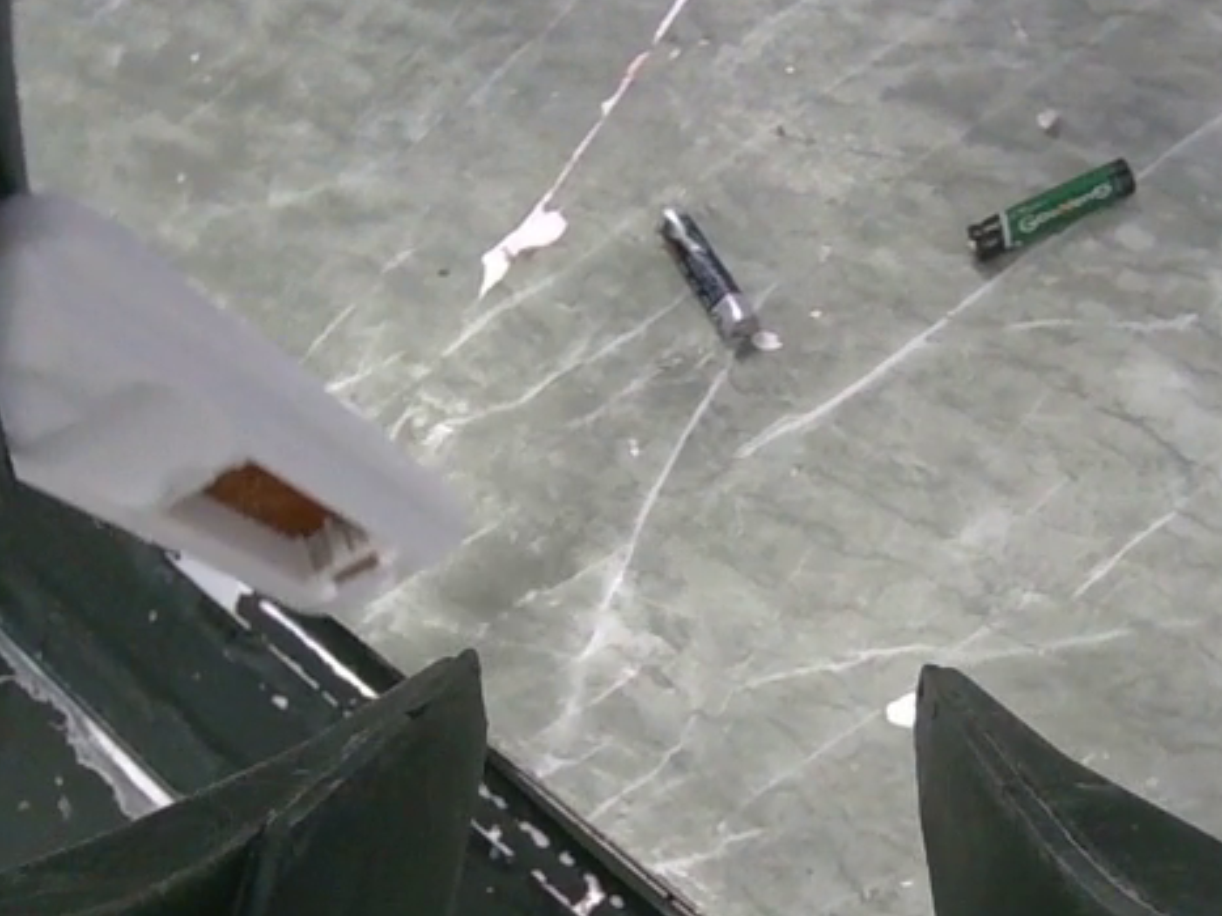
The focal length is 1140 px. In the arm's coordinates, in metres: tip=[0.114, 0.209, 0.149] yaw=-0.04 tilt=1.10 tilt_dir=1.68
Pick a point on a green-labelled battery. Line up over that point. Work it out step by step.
Green-labelled battery: pixel (1097, 189)
Going straight down, the gripper lands at: (880, 731)
Error right in the picture ≈ 0.061 m
Error up in the picture ≈ 0.135 m
Picture right, in the arm's axes = (cos(yaw), sin(yaw)) = (cos(-0.04), sin(-0.04)) = (0.999, -0.040)
Picture up, in the arm's axes = (-sin(yaw), cos(yaw)) = (0.040, 0.999)
Move = error right × picture right + error up × picture up = 0.061 × (0.999, -0.040) + 0.135 × (0.040, 0.999) = (0.066, 0.132) m
Goal = tip + move = (0.114, 0.209) + (0.066, 0.132) = (0.180, 0.341) m
Length of the move = √(0.066² + 0.132²) = 0.148 m
Lined up already (within 0.02 m)? 0.148 ≥ 0.02, so no
